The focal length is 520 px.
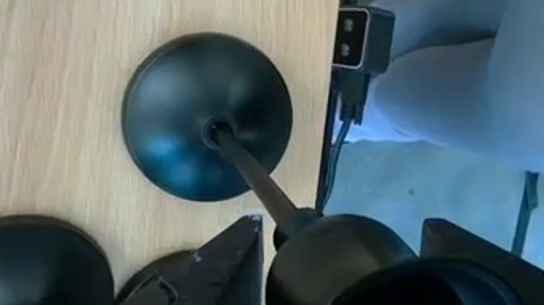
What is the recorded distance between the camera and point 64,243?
200mm

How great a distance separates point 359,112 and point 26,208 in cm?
26.3

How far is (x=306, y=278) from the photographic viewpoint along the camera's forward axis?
0.077 metres

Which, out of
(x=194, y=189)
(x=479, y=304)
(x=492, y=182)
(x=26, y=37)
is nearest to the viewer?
(x=479, y=304)

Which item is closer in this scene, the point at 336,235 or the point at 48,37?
the point at 336,235

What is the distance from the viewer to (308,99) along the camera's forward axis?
0.811 feet

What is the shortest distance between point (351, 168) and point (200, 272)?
1.407 metres

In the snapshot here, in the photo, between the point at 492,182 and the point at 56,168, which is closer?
the point at 56,168

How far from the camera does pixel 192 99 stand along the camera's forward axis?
0.205 metres

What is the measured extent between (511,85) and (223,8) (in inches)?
19.95

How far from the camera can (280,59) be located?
0.236 meters

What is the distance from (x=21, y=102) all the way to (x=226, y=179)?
8.3cm

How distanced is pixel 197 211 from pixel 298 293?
0.526ft

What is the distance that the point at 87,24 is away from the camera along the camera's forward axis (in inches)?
7.75

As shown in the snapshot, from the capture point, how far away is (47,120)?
0.197m

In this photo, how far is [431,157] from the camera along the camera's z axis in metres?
1.586

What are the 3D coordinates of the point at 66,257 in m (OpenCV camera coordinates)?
(-0.078, 0.040, 0.199)

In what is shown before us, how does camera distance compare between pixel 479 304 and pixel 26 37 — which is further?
pixel 26 37

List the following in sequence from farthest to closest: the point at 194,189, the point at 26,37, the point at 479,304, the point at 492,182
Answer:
1. the point at 492,182
2. the point at 194,189
3. the point at 26,37
4. the point at 479,304

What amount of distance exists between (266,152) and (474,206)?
164.3 centimetres

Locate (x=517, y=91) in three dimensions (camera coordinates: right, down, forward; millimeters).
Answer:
(296, -73, 609)

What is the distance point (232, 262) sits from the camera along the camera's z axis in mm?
82

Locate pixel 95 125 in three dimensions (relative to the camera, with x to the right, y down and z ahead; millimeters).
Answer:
(-69, -11, 205)
